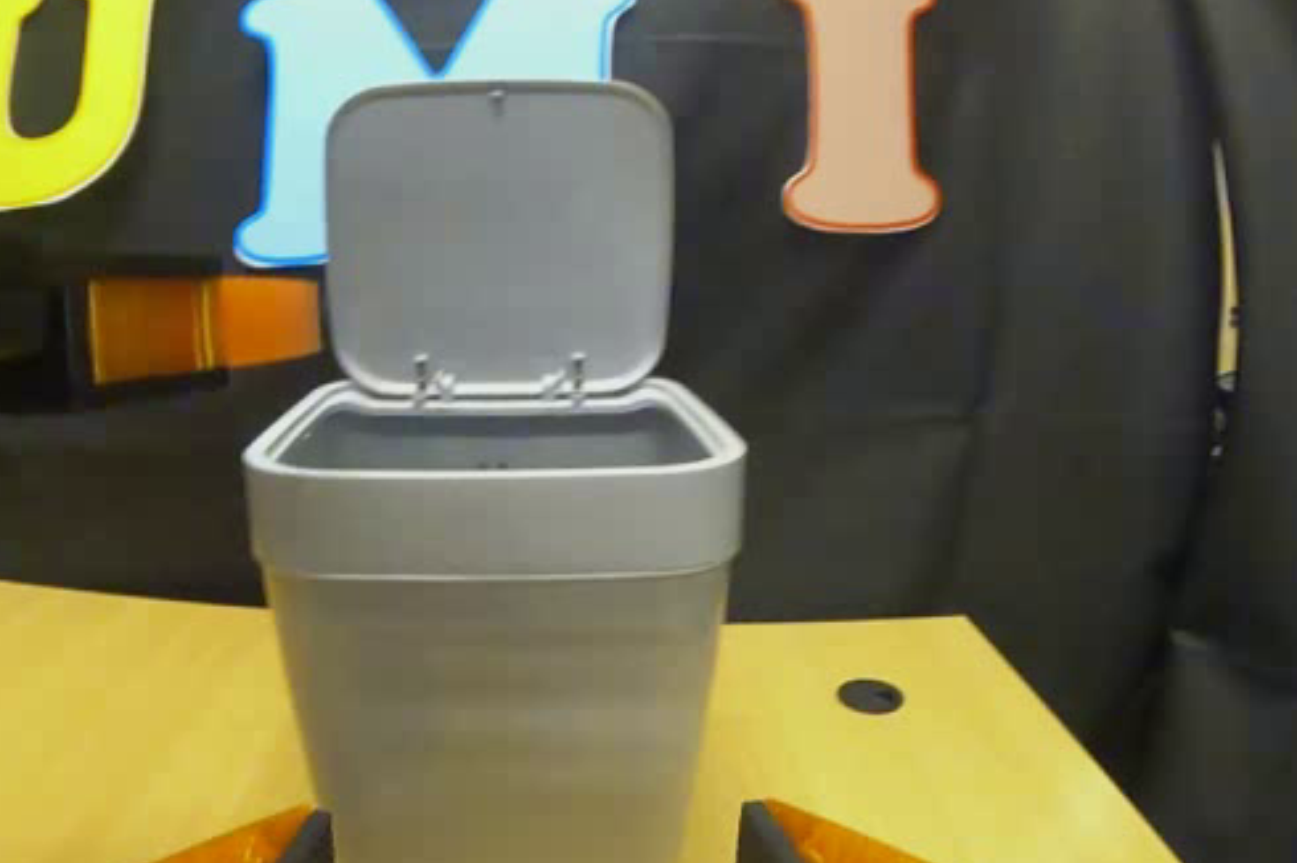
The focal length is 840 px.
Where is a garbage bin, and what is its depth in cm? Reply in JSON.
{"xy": [498, 477], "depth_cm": 29.8}
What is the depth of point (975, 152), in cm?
63.9
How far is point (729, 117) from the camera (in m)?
0.641
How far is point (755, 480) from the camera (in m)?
0.734
